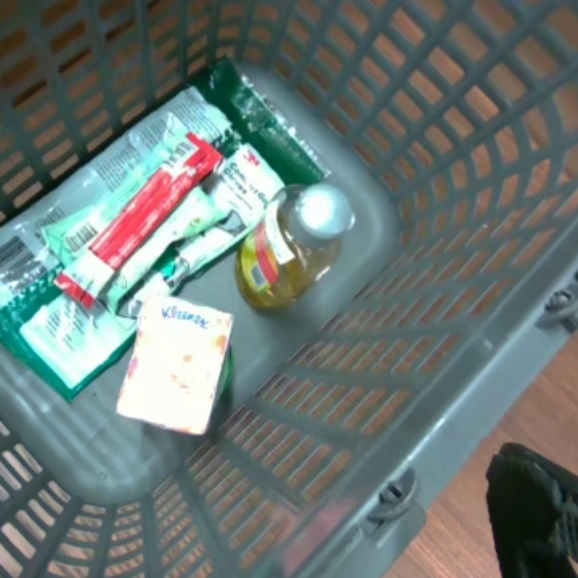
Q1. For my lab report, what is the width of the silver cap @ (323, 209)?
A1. 0.029 m

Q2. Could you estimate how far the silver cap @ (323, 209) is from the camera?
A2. 0.271 m

